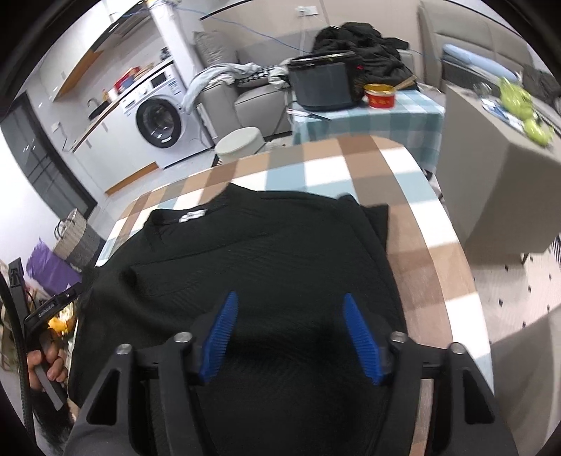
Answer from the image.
Operator: Measure how far the black appliance at (x=323, y=84) and the red bowl at (x=380, y=96) are from each other. [inches] Use a full sentence.
Robot: The segment joining the black appliance at (x=323, y=84) and the red bowl at (x=380, y=96) has a length of 8.6 inches.
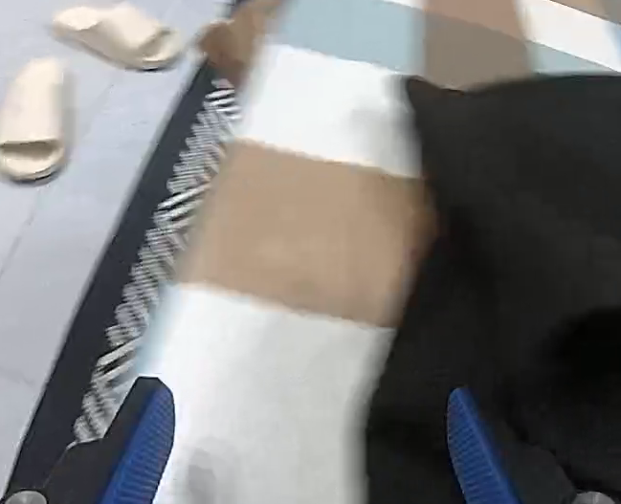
Operator: Measure how far the spot at pixel (x=125, y=286) and the spot at pixel (x=1, y=323) are from each other. [inches] Use a full sentence.
Robot: The segment joining the spot at pixel (x=125, y=286) and the spot at pixel (x=1, y=323) has a length of 6.8 inches.
